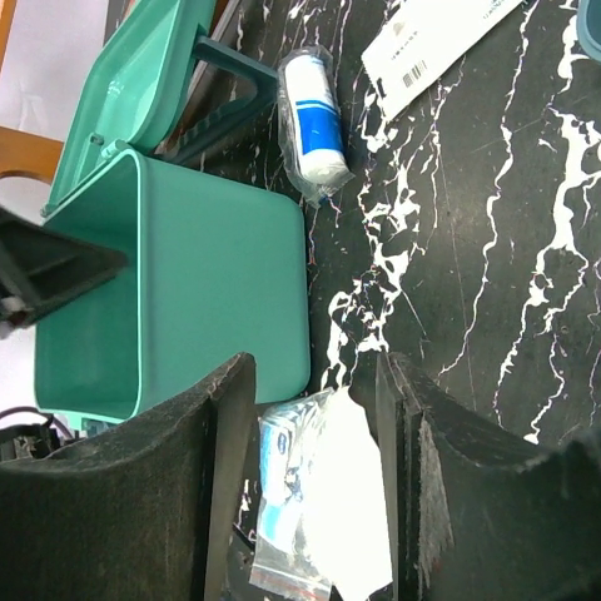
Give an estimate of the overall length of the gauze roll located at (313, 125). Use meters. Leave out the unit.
0.106
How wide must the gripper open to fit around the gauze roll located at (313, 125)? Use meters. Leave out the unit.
0.044
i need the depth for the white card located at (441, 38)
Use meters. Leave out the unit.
0.276
